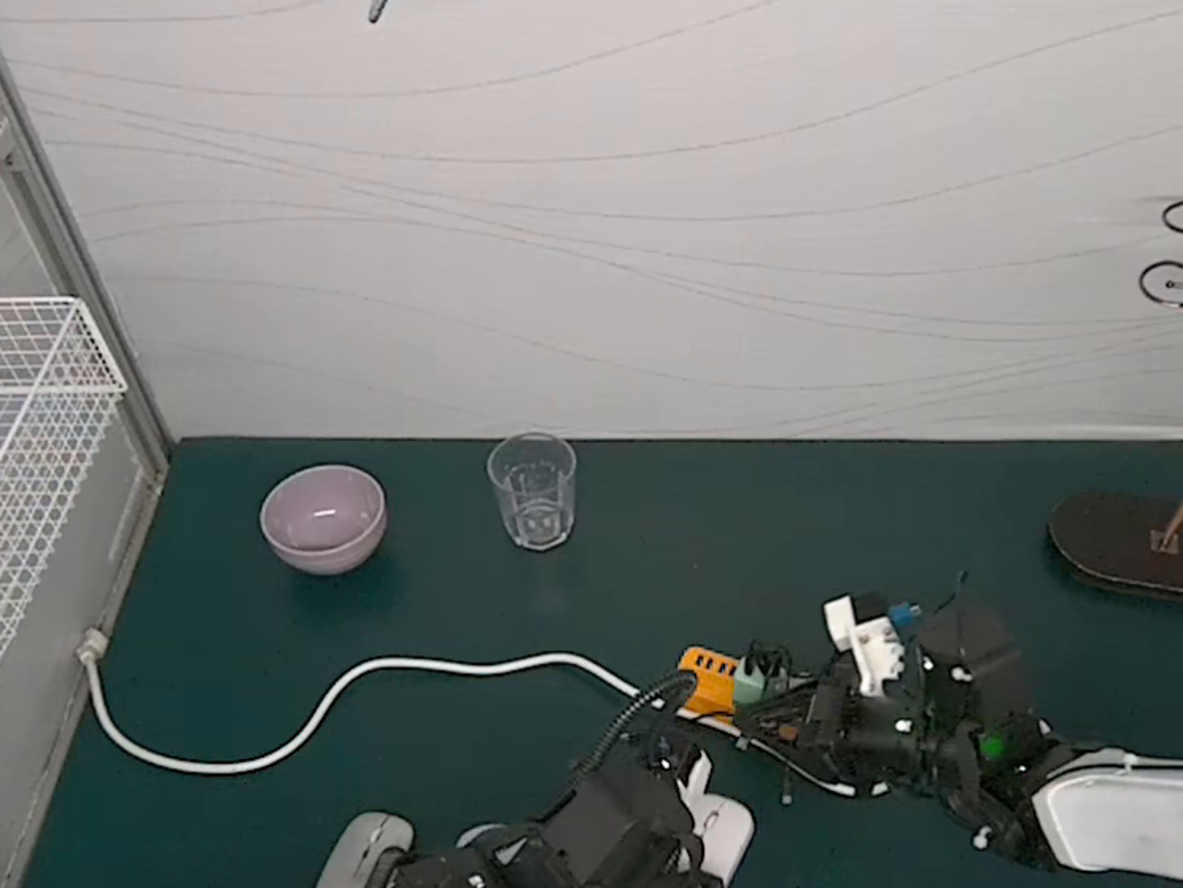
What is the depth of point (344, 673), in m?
1.04
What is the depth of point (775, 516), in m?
1.17
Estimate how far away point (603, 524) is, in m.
1.17
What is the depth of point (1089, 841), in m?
0.66
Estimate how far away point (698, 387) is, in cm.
121.8
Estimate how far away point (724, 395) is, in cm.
121.3
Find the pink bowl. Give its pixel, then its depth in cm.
(326, 521), 113.0 cm
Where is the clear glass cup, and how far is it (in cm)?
(535, 473), 116.0 cm
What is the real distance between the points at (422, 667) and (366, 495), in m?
0.18
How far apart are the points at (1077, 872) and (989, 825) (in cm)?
6.0
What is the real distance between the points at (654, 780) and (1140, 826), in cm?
26.3
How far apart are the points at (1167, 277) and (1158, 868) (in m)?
0.50
